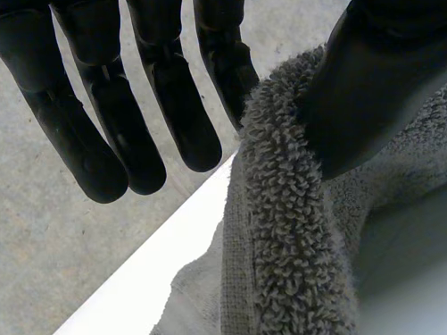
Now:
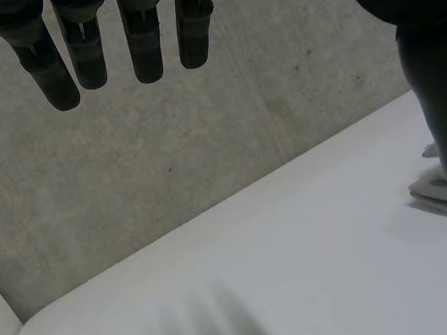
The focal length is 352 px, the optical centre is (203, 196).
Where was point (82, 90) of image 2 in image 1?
out of view
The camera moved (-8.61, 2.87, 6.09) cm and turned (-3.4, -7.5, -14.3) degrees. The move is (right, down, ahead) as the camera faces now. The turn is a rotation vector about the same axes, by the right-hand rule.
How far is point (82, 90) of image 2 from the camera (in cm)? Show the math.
In image 1: out of view, so can't triangulate
Estimated depth ~ 58.2 cm
